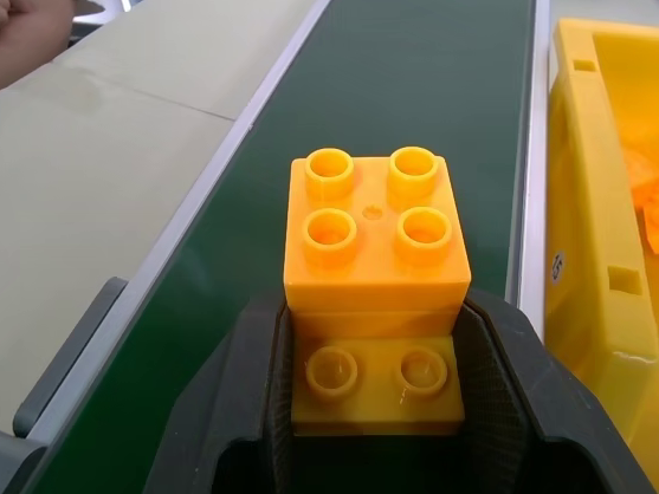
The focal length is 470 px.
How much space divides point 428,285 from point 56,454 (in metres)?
0.08

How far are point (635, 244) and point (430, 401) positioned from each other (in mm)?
64

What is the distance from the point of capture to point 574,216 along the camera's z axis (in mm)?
121

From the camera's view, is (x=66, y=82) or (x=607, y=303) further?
(x=66, y=82)

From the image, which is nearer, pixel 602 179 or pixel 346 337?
pixel 346 337

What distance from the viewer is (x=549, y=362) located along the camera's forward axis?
6.5 cm

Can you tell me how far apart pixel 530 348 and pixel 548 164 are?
0.09 meters

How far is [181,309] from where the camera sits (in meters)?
0.11

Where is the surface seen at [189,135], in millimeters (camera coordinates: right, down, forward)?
(-79, -63, 266)

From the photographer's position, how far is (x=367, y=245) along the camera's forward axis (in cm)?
8.3

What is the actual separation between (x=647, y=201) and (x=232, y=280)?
175 millimetres

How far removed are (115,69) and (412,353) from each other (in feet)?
1.01

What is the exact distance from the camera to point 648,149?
19.3 centimetres

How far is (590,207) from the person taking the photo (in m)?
0.12

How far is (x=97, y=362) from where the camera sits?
9.8 centimetres

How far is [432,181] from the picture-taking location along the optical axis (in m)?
0.09

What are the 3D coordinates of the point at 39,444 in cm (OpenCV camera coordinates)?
(-5.5, 3.8, 8.6)

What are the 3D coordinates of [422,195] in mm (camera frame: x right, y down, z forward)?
(18, -10, 88)

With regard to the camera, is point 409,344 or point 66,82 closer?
point 409,344

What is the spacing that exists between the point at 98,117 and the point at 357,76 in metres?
0.18

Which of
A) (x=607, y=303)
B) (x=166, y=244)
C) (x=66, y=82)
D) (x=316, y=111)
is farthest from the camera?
(x=66, y=82)

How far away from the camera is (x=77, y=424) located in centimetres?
9.0

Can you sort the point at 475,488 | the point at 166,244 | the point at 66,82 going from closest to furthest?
1. the point at 475,488
2. the point at 166,244
3. the point at 66,82
